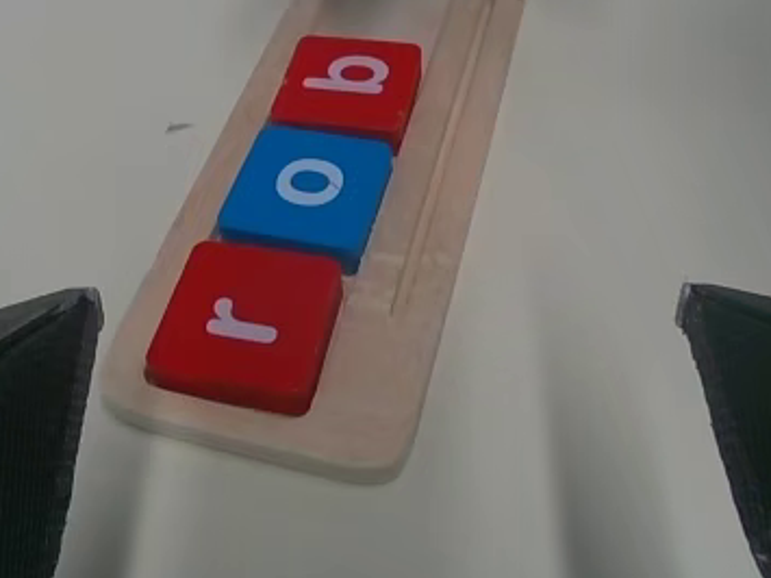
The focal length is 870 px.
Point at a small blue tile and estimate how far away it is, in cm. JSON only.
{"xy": [307, 192], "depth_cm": 17.6}
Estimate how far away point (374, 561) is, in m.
0.137
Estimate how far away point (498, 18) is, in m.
0.222
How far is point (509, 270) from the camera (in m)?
0.171
